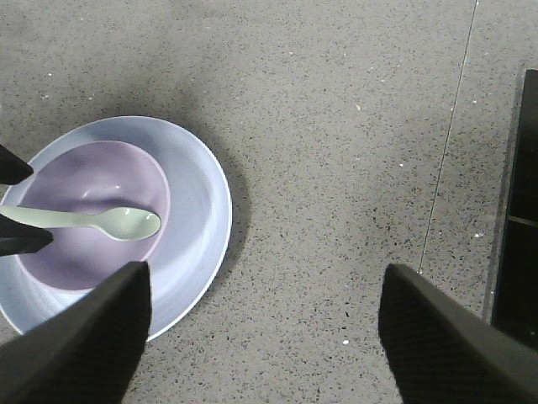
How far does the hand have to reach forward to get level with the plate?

224 mm

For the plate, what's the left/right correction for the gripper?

Left by 72 mm

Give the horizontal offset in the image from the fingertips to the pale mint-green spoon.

Left by 130 mm

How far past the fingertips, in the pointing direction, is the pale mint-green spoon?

239 mm

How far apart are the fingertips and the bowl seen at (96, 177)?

320 mm

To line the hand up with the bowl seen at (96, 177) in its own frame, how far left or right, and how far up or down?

Left by 160 mm, down by 59 mm

